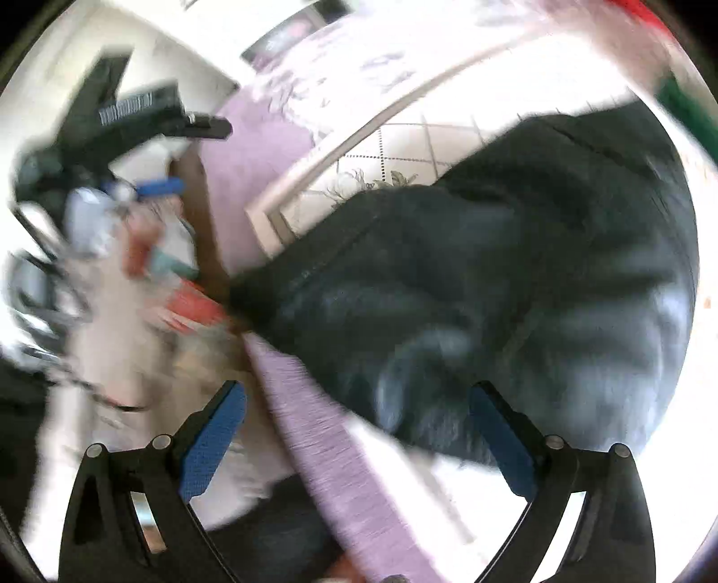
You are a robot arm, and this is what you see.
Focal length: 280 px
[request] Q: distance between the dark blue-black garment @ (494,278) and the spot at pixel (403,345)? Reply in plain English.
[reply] Roughly 6.8 centimeters.
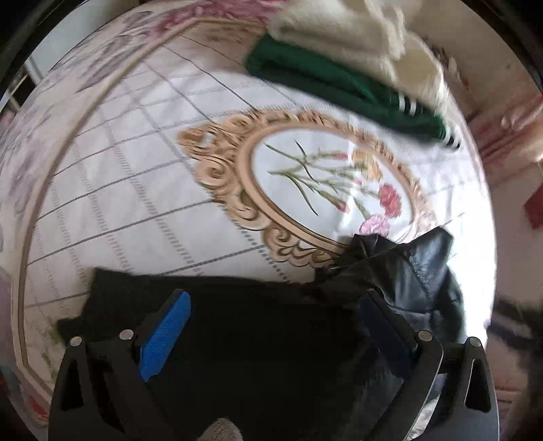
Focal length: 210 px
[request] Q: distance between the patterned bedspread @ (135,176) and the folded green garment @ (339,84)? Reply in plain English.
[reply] Roughly 30.5 centimeters.
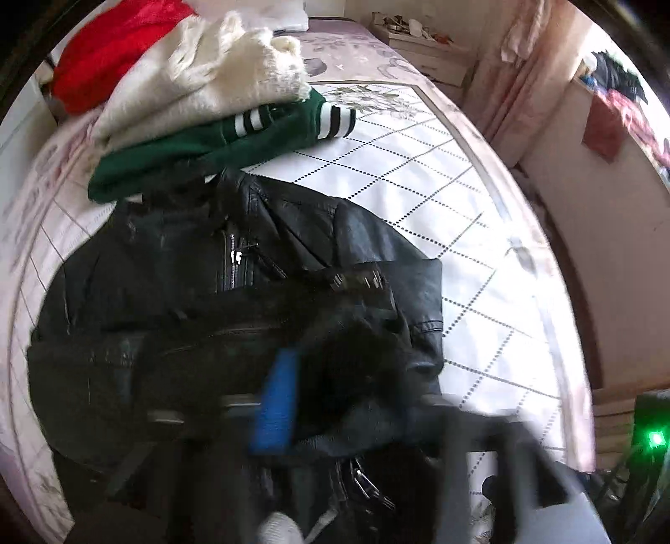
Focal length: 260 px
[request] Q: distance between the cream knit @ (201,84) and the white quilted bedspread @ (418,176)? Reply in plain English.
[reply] Roughly 29.8 centimeters.
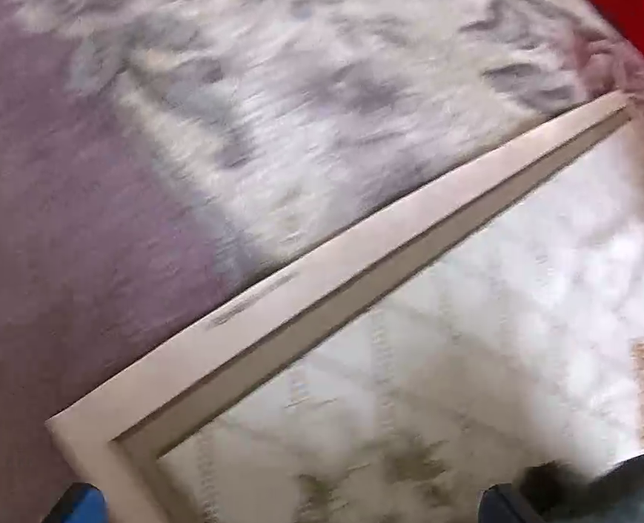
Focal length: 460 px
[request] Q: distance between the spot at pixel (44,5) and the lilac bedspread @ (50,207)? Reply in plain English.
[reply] Roughly 25.7 centimeters.
